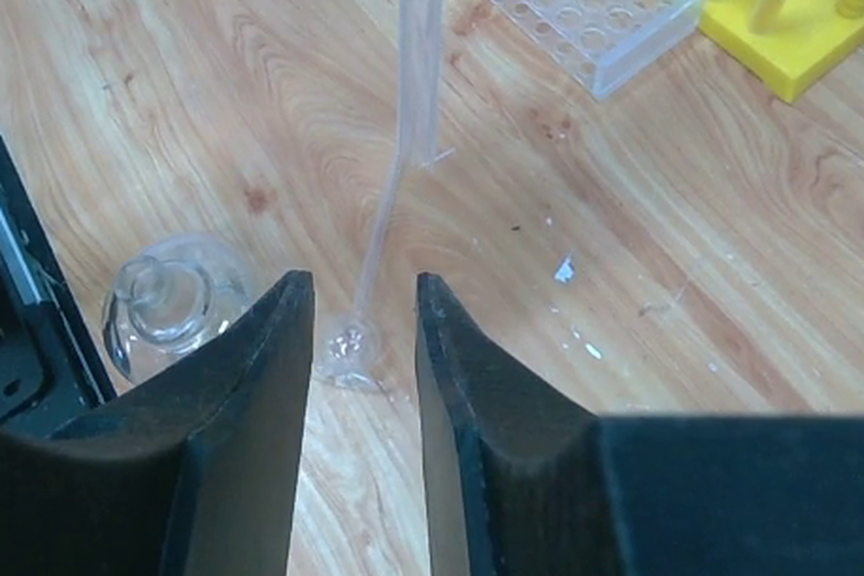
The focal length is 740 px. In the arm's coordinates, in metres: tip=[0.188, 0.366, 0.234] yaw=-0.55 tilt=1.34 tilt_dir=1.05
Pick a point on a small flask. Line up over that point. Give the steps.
Small flask: at (187, 286)
Spot straight below the gripper: (449, 446)
Offset right in the picture: about -0.110 m
Offset up in the picture: about 0.063 m
Picture right, in the arm's axes = (cos(yaw), sin(yaw)) = (cos(-0.55), sin(-0.55)) = (0.853, -0.523)
Picture up, in the arm's axes = (-sin(yaw), cos(yaw)) = (0.523, 0.853)
Move = offset right * picture right + offset up * picture up = -0.110 * (0.853, -0.523) + 0.063 * (0.523, 0.853) = (-0.061, 0.111) m
Goal = tip + move = (0.188, 0.366) + (-0.061, 0.111) = (0.127, 0.477) m
Distance to move = sqrt((-0.061)^2 + 0.111^2) = 0.127 m
Lined up before the move (within 0.02 m)? 0.127 >= 0.02, so no
